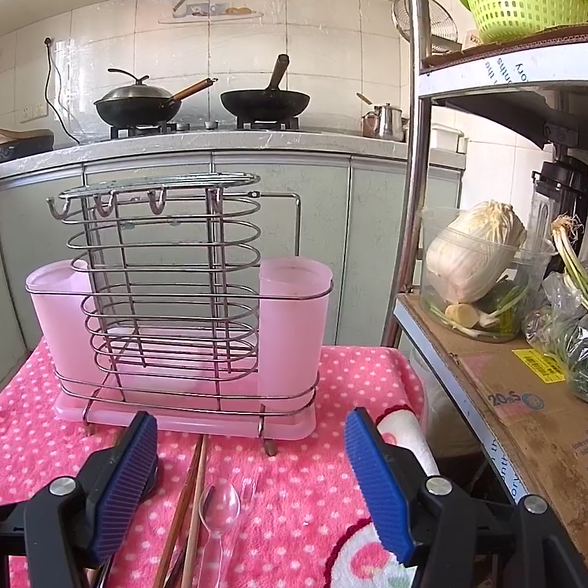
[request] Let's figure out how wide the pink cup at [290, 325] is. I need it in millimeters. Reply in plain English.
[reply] The width across the pink cup at [290, 325] works out to 52 millimeters.
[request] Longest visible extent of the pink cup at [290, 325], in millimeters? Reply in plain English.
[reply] The object referred to as the pink cup at [290, 325] is roughly 134 millimeters long.
